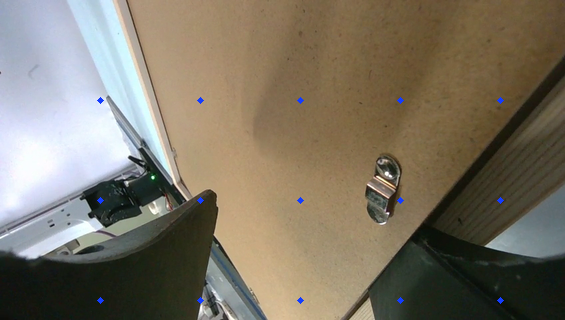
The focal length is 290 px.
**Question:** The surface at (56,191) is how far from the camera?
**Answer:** 853 mm

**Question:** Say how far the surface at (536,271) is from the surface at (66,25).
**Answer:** 836 mm

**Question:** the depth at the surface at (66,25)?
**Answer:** 621 mm

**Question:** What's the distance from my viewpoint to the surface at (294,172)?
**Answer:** 159 mm

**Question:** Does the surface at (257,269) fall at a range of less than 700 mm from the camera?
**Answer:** yes

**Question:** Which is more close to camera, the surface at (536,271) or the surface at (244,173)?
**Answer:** the surface at (536,271)

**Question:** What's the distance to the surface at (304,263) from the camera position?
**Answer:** 197 mm

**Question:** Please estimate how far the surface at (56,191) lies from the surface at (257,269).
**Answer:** 855 mm

